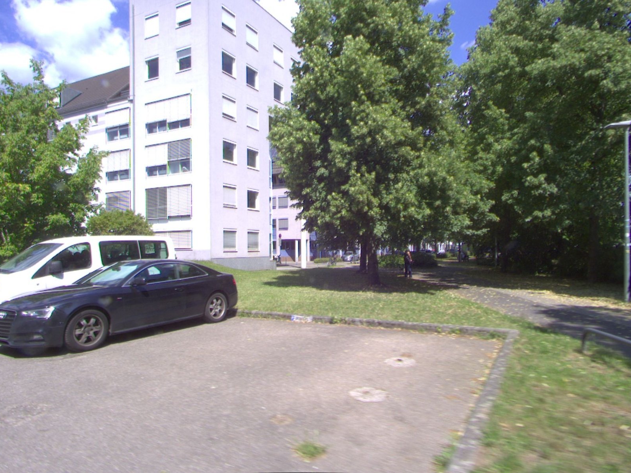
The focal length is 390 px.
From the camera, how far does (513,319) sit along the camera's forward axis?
25.8ft

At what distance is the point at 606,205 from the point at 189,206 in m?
22.9

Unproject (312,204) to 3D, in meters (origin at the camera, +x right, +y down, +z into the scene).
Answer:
(-0.14, -1.13, 14.41)

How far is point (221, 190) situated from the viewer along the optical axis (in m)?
26.9

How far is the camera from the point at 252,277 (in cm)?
2039

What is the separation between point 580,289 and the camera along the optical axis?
13935mm

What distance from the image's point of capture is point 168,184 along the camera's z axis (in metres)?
27.4

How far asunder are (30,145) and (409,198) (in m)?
14.4

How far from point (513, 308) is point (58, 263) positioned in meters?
10.6

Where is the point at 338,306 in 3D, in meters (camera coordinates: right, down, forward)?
(0.57, 1.71, 9.89)

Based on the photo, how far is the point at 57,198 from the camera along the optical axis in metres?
14.6

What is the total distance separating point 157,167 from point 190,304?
23.3 m

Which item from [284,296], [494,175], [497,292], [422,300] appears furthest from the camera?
[494,175]

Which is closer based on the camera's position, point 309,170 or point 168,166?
point 309,170

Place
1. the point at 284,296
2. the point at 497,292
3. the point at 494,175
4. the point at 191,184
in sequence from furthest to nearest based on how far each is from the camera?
the point at 191,184 > the point at 494,175 > the point at 497,292 > the point at 284,296

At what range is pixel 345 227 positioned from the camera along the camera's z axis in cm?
1299

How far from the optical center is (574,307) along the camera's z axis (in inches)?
398

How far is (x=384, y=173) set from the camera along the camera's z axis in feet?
40.7

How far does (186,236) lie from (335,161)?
17.2m

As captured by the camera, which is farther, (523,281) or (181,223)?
(181,223)

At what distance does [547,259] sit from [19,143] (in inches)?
1017

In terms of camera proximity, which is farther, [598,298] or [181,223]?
[181,223]

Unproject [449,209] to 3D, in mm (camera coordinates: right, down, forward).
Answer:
(3887, -742, 11477)
